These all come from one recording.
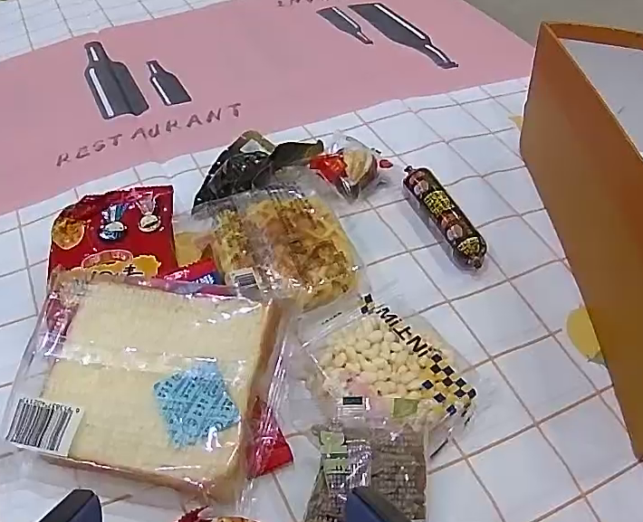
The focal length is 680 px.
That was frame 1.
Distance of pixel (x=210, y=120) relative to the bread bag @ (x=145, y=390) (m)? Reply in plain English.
roughly 0.298 m
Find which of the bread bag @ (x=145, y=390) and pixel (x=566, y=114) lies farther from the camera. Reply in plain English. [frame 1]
pixel (x=566, y=114)
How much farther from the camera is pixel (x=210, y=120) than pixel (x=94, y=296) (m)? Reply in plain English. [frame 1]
Just about 0.200 m.
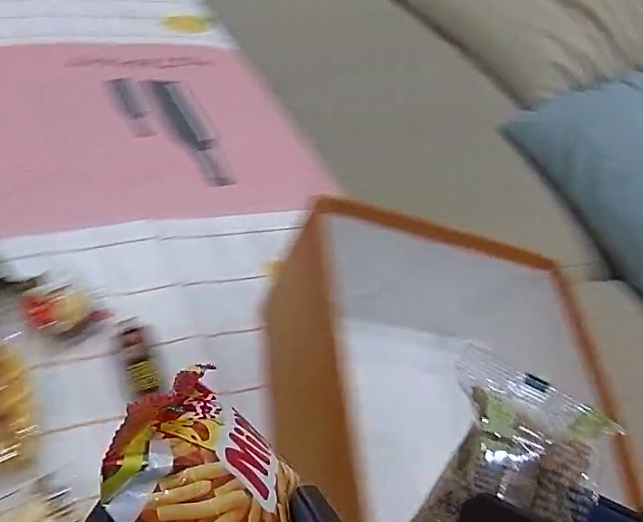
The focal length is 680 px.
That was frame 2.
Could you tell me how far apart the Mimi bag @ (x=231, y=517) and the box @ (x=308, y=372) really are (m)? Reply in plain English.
The distance is about 0.273 m.
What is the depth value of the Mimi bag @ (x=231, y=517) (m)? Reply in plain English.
0.123 m, roughly.
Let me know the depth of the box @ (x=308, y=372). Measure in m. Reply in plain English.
About 0.395 m.
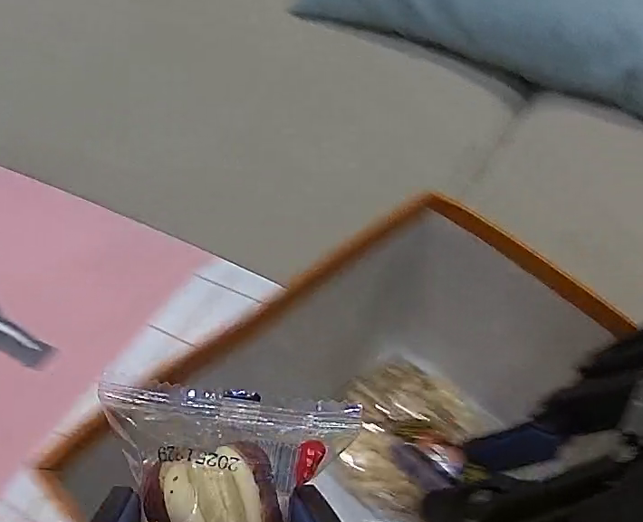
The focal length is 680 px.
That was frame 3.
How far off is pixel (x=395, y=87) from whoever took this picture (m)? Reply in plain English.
Looks like 0.564 m.
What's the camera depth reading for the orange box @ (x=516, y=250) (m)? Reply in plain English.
Approximately 0.282 m.
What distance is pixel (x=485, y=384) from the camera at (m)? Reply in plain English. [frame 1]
It's roughly 0.366 m from the lens.
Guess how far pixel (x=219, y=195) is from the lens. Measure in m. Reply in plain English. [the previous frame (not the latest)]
The camera is 0.583 m from pixel (x=219, y=195).
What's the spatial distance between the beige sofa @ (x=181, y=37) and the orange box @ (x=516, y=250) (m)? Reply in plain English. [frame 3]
About 0.456 m, straight-line.
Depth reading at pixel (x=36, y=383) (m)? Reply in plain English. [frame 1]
0.320 m, roughly.
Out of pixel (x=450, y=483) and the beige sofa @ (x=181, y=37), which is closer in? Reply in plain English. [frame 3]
That would be pixel (x=450, y=483).
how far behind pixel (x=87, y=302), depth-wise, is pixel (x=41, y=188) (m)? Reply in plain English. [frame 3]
0.080 m more distance.
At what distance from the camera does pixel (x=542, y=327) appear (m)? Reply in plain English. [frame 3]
It's roughly 0.290 m from the lens.
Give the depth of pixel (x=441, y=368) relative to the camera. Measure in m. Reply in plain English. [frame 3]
Around 0.360 m.
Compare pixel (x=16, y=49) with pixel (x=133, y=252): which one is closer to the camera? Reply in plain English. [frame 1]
Pixel (x=133, y=252).
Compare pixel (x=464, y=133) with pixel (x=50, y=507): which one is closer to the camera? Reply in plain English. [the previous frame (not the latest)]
Pixel (x=50, y=507) is nearer.
